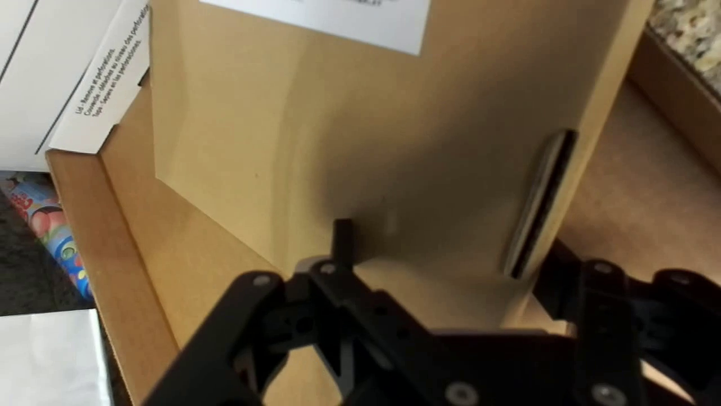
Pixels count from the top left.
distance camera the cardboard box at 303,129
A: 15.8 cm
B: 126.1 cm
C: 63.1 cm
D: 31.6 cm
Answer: A
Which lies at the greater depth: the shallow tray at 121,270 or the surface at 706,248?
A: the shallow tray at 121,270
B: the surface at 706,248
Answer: A
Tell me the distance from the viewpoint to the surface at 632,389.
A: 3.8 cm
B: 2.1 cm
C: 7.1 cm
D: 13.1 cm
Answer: C
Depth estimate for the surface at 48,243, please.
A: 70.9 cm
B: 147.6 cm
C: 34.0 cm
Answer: C
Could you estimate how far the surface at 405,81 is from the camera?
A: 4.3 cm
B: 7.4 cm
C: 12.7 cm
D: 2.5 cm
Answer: C
